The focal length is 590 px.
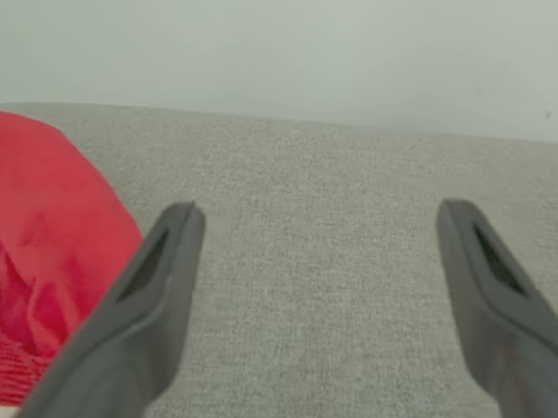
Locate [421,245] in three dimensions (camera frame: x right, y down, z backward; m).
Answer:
(0.066, 0.018, -0.277)

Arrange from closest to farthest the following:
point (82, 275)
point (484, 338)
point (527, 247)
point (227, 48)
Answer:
point (484, 338)
point (82, 275)
point (527, 247)
point (227, 48)

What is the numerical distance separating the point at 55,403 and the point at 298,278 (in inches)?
7.50

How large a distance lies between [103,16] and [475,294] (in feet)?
1.985

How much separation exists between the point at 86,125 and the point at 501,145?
0.273 m

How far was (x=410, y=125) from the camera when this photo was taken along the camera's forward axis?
667mm

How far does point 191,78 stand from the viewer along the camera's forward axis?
64.6cm

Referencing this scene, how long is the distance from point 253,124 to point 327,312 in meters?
0.182

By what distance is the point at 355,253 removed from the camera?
0.888ft

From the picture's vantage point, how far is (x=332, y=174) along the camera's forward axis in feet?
1.093

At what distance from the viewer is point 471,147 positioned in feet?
1.239

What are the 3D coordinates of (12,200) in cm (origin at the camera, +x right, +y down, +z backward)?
(-11.2, -0.4, -25.5)

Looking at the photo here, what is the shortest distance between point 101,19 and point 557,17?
1.562 ft

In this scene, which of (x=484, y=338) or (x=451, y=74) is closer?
(x=484, y=338)

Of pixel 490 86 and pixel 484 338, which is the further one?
pixel 490 86

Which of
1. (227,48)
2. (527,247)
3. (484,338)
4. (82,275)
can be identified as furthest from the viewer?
(227,48)

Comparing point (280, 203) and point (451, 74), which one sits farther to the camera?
point (451, 74)

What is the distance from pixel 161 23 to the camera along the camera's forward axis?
0.609m

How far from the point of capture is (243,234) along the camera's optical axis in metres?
0.282

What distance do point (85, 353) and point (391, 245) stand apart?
0.214 meters

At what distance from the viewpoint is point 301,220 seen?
0.955ft

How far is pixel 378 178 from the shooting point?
12.99 inches

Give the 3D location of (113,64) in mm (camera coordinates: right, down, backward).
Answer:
(-182, -157, -643)
